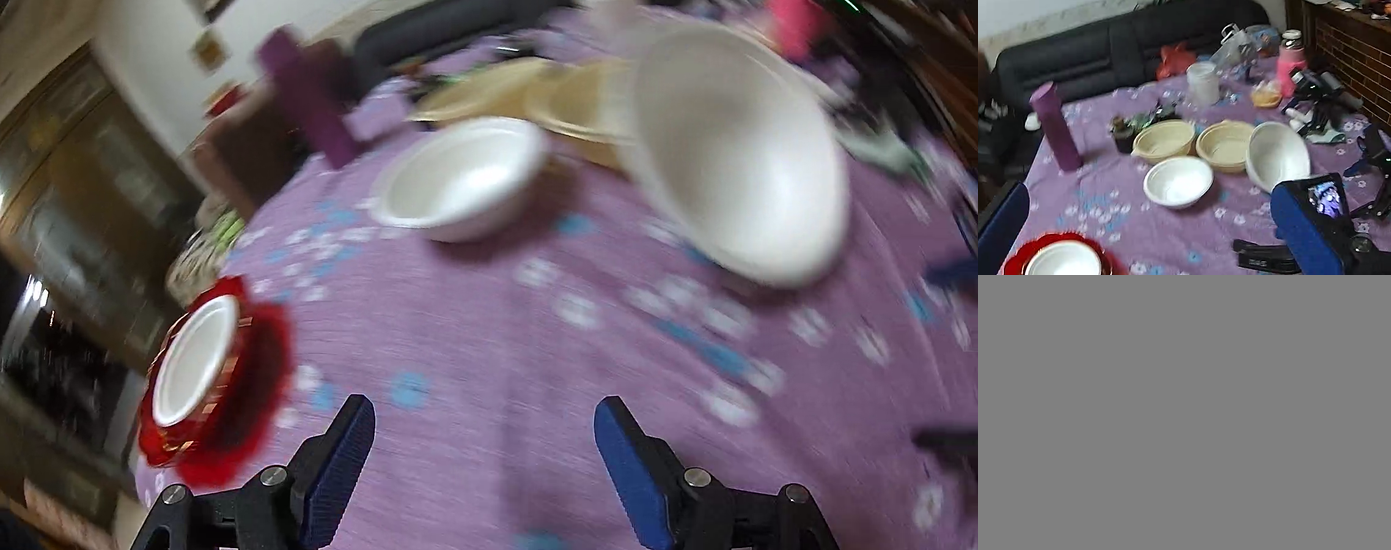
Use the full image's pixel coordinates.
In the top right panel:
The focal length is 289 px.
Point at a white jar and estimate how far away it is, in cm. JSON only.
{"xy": [1202, 83], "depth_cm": 79.1}
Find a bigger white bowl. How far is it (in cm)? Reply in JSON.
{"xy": [1278, 162], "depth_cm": 53.7}
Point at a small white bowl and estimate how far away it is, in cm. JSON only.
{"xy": [1063, 274], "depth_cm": 39.6}
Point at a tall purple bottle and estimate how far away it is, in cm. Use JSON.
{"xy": [1055, 126], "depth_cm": 63.6}
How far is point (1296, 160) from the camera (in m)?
0.518
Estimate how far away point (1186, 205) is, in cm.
50.2
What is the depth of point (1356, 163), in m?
0.459
